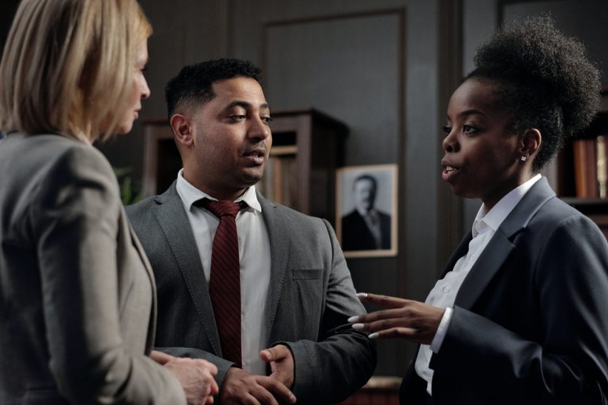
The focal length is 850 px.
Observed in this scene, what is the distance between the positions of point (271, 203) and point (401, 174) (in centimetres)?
208

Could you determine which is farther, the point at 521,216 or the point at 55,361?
the point at 521,216

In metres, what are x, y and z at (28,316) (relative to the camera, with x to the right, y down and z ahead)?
(-0.41, 0.17, 1.28)

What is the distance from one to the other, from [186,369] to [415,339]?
0.47m

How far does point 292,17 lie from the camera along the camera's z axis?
4.71 meters

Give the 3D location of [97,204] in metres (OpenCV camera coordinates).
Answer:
(-0.30, 0.00, 1.26)

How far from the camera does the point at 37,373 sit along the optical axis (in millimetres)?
1280

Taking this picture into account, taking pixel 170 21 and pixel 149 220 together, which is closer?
pixel 149 220

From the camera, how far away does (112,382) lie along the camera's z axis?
1248 mm

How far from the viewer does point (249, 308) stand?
84.9 inches

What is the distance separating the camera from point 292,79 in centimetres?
466

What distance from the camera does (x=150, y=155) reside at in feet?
14.3

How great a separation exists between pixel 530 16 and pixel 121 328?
338 centimetres

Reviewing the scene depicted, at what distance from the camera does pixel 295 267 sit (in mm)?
2206

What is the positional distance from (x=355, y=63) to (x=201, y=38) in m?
0.96

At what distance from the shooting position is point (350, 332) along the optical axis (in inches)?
87.3

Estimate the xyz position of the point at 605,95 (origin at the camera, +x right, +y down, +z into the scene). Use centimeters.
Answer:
(134, -47, 373)

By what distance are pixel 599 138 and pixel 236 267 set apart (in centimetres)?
227

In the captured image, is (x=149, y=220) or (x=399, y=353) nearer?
(x=149, y=220)

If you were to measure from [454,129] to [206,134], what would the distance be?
0.75 metres

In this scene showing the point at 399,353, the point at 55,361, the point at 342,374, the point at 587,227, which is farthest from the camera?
the point at 399,353

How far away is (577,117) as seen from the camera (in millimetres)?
1975

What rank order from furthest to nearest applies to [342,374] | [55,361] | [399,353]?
1. [399,353]
2. [342,374]
3. [55,361]
